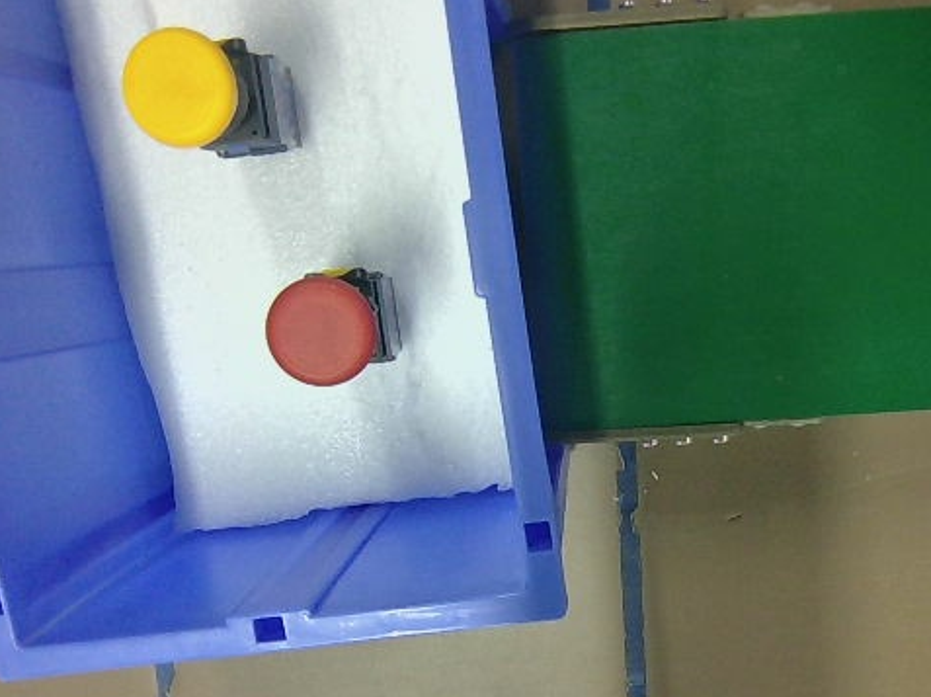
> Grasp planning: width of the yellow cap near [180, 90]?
The real-world width of the yellow cap near [180, 90] is close to 3.7 centimeters.
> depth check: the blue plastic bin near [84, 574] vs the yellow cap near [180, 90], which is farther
Given the blue plastic bin near [84, 574] and the yellow cap near [180, 90], the farther one from the lens is the blue plastic bin.
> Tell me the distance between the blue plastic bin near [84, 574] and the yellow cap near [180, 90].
The real-world distance between the blue plastic bin near [84, 574] and the yellow cap near [180, 90] is approximately 18.4 centimeters.
